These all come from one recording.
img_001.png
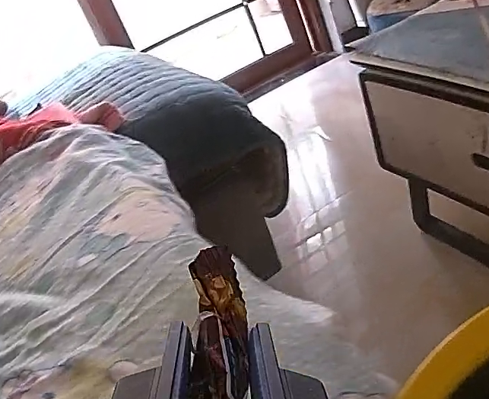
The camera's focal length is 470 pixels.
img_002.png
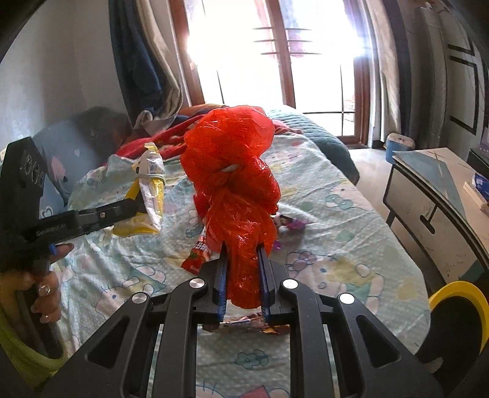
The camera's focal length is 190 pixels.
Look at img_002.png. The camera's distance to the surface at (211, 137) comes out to 11.7 cm.
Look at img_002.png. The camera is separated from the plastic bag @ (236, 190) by 12.1 cm.
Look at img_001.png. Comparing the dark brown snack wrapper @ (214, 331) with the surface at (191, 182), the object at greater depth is the surface at (191, 182).
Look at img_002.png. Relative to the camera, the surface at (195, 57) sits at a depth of 121.7 cm.
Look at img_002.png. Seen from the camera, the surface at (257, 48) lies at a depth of 121.3 cm.
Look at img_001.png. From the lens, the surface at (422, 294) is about 89.4 cm away.
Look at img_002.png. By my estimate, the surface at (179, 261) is 23.1 cm from the camera.
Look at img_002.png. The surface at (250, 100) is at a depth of 152.5 cm.
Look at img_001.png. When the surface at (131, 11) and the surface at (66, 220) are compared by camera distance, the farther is the surface at (131, 11).
